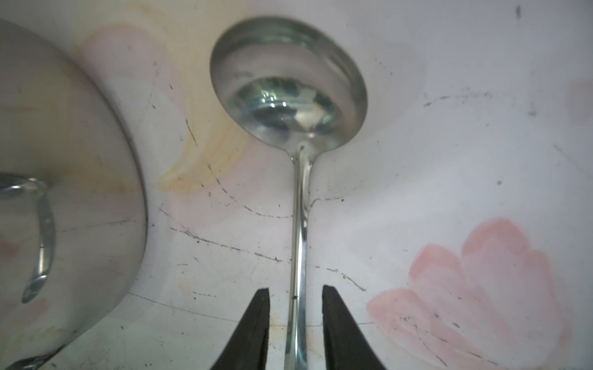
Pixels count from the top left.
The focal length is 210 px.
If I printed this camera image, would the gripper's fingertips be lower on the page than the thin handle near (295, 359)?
no
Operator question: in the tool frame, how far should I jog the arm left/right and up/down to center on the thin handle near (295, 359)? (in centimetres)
right by 0.1 cm, then down by 10.1 cm
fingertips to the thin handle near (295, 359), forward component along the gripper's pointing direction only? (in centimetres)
2.4 cm
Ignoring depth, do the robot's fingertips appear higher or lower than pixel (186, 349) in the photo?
higher
